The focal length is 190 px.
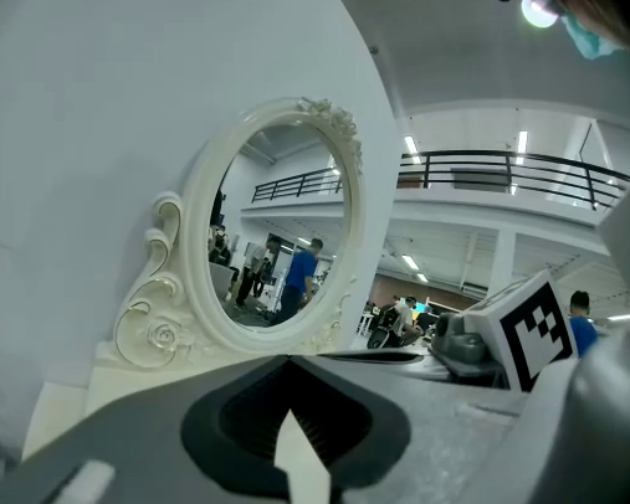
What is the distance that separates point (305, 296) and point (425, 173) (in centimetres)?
315.0

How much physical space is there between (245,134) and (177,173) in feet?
0.48

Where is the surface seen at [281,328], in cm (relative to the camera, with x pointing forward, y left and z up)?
(49.0, 8.9, -21.3)

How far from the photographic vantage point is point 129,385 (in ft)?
0.57

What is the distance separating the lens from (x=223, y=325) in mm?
325

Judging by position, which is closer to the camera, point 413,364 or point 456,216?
point 413,364

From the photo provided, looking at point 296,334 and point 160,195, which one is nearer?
point 160,195

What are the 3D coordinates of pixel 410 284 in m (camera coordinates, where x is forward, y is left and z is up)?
(4.799, -2.554, -0.842)

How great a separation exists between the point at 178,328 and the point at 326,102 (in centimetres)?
60.2

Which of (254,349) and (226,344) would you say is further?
(254,349)

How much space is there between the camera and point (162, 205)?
225mm

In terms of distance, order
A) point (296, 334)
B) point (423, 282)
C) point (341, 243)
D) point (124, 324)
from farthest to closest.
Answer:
point (423, 282) > point (341, 243) > point (296, 334) > point (124, 324)

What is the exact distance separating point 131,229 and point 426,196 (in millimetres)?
2992

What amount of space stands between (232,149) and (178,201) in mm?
138

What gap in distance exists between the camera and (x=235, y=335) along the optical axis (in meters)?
0.35

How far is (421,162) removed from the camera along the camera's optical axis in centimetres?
283.9

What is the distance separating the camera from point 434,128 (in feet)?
11.24

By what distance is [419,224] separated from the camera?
2.72 m

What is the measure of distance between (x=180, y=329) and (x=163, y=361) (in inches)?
3.07

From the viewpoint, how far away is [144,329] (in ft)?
0.72

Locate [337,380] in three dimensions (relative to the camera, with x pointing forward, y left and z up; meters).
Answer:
(0.073, -0.011, -0.056)

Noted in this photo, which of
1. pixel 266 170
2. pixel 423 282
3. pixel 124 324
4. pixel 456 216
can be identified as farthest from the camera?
pixel 423 282

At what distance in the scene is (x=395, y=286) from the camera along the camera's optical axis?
4.92 m
